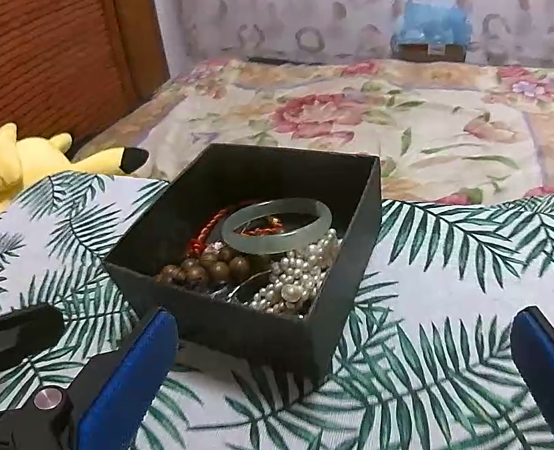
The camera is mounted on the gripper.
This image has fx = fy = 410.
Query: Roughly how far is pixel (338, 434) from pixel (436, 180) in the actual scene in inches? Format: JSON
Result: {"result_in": 26.4}
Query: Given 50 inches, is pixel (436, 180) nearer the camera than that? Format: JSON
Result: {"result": true}
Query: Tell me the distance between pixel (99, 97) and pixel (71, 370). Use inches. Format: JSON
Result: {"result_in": 46.1}
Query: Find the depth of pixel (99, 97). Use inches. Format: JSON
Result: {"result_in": 47.2}
